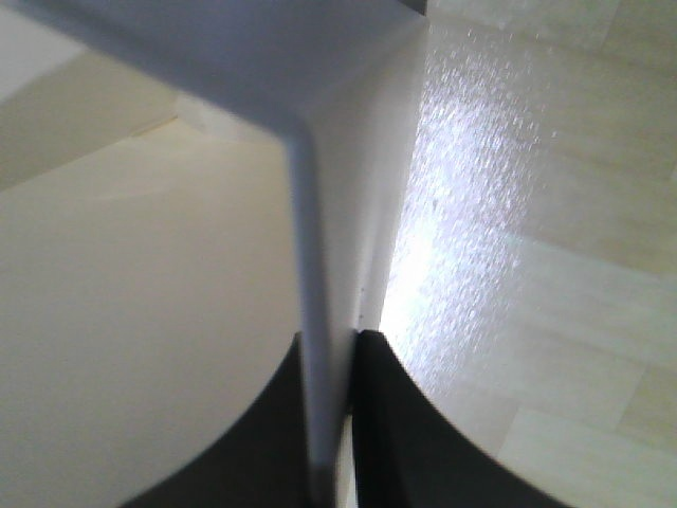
Estimate, in the real 3D scene, the distance from the surface at (316,436) to the surface at (528,417). Use centimeters. Answer: I get 80.6 cm.
closer to camera: the surface at (316,436) or the surface at (544,201)? Answer: The nearer one is the surface at (316,436).
The surface at (577,176) is how far from the camera, in centimeters? Answer: About 70.2 cm.
Estimate depth: the surface at (376,445). Use centimeters. Answer: Somewhere near 7.3 cm.
In terms of distance to the camera, which is greater: the surface at (528,417) or the surface at (570,64)? Answer: The surface at (528,417) is more distant.
What depth would a depth sensor at the camera report for the surface at (464,398), in centimeters? Answer: It's about 80.8 cm away.
How far apart, point to point, are the surface at (577,176) and the surface at (570,64), in centimeters? Answer: About 14.4 cm.
